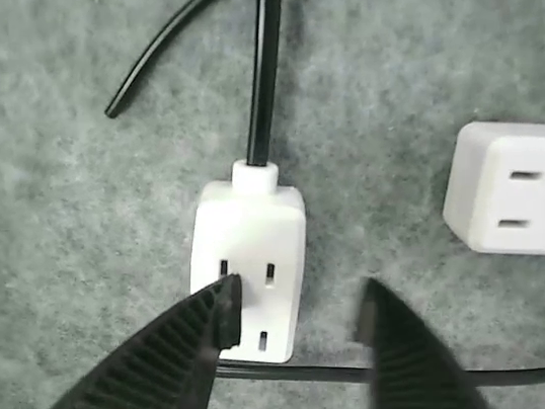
Question: Which is the closer of the two, the point at <347, 142> or the point at <12, 366>? Answer in a sentence.
Answer: That's the point at <347, 142>.

Question: How far does the camera sit from the point at <267, 239>? Tell me briefly.
Answer: 113 mm or so.

Question: Looking at this photo, what's the depth of the point at <514, 42>? Answer in a sentence.
Answer: I'd say 112 mm.

